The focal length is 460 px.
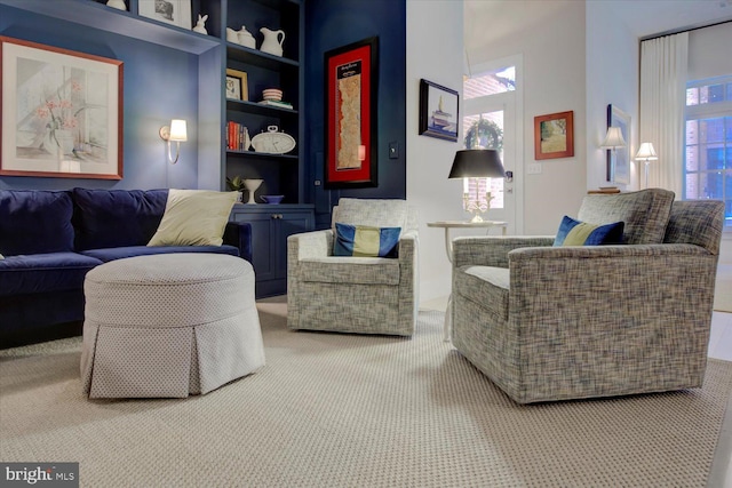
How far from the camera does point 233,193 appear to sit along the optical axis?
3.32 metres

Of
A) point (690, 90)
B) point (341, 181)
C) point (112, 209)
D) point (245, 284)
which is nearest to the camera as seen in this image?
point (245, 284)

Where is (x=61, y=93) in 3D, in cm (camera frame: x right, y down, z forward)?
(-204, -101, 309)

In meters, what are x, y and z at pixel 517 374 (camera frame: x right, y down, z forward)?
(0.55, 0.47, 1.66)

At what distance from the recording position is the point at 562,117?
4984mm

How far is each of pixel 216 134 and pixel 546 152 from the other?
350 centimetres

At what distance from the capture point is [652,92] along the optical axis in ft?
21.1

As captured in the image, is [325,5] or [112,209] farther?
[325,5]

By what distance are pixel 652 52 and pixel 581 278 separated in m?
6.36

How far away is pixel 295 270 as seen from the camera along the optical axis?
8.86ft

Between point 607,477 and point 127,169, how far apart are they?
3.48 metres

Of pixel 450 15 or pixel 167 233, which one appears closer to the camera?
pixel 167 233

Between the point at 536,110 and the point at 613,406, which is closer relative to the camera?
the point at 613,406

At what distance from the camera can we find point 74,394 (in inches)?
69.5

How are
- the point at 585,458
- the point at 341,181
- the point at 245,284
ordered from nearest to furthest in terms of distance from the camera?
the point at 585,458 < the point at 245,284 < the point at 341,181

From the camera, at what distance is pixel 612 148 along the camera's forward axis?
17.1 ft

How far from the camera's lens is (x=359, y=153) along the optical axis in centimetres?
377

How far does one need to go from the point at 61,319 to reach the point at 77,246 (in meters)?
0.68

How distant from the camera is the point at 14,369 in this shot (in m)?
2.05

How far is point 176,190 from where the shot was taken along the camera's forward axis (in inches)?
132

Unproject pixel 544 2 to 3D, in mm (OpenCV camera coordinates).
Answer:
(1934, -2608, 4984)

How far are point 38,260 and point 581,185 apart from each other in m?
4.74

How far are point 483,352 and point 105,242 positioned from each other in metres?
2.45
